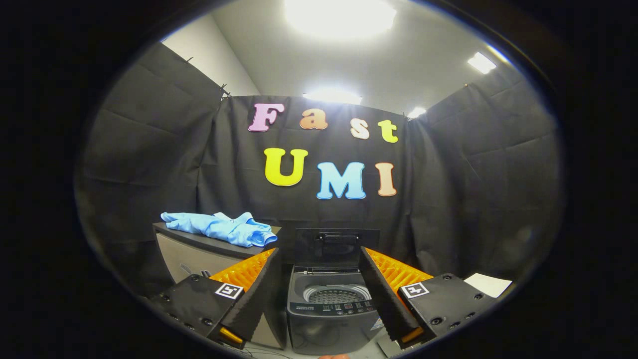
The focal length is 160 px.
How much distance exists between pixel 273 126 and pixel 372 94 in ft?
7.31

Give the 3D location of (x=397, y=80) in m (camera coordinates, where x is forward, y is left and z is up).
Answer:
(1.885, -1.198, 1.976)

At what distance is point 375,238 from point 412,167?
90.7cm

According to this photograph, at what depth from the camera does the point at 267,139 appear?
1.15 metres

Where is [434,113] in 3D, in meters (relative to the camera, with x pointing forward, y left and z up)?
(1.058, -0.991, 0.745)

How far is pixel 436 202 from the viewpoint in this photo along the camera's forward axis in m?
0.96

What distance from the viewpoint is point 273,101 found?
1.20 m

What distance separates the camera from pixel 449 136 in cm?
91.5

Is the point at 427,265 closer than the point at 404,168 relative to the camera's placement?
Yes

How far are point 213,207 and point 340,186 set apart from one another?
2.994ft

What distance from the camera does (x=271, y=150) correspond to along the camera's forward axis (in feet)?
3.77

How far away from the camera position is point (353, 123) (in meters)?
1.26

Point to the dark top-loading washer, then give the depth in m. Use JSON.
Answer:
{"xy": [331, 299], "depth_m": 0.480}

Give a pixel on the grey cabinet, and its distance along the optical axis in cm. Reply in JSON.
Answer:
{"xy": [199, 252], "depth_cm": 28.9}

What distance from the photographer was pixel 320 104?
1274mm

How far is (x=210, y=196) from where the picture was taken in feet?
3.01

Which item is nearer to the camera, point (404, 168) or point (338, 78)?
point (404, 168)

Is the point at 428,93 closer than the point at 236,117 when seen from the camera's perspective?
No

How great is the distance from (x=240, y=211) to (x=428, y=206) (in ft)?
4.39

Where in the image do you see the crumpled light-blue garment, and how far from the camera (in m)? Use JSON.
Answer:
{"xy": [222, 228], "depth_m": 0.353}
